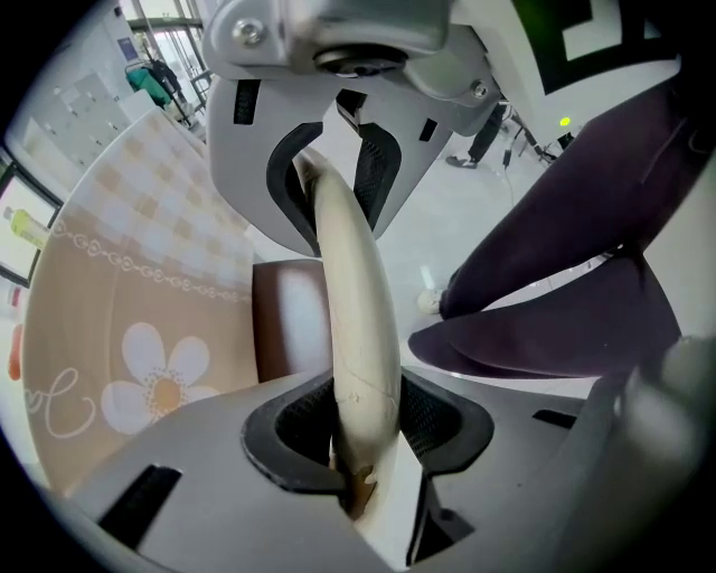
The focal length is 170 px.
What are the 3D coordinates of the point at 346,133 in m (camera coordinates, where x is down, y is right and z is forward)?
(-1.205, -0.122, 1.067)

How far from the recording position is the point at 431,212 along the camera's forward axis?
2.988ft

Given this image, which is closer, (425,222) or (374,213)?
(374,213)

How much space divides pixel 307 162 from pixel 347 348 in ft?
0.450

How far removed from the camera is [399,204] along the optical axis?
0.107 m

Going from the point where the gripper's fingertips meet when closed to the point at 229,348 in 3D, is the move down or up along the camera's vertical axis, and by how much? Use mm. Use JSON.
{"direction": "down", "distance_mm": 67}

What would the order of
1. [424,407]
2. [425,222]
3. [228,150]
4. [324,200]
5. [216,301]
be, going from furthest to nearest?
[425,222]
[216,301]
[324,200]
[424,407]
[228,150]

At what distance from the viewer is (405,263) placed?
83.5 cm

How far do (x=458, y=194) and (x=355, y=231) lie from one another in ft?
3.953

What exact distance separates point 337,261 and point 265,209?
0.047m

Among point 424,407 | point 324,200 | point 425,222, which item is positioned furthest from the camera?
point 425,222

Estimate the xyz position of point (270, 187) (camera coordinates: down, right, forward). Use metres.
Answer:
(-0.045, -0.041, 0.065)

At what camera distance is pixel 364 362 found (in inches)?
3.02

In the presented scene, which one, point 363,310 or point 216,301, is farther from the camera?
point 216,301

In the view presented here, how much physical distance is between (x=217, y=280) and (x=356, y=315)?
0.346 metres

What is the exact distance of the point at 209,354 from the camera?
217 millimetres

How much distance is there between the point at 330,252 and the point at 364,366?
0.065 metres

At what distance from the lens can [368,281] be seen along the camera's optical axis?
89 mm

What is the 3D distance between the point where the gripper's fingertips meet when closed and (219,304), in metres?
0.325

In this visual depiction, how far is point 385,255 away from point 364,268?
0.779 metres

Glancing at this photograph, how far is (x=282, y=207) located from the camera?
3.02 inches

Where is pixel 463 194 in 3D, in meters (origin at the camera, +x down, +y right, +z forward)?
(-0.611, 0.678, 0.945)

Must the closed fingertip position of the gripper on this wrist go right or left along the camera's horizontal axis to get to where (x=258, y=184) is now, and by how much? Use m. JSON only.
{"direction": "left", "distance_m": 0.053}

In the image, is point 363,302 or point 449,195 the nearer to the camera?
point 363,302

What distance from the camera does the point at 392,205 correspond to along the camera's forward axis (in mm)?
107

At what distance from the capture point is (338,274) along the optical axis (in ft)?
0.305

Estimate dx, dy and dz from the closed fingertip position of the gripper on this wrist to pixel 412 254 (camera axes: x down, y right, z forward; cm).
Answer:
(-21.5, 25.3, 73.6)
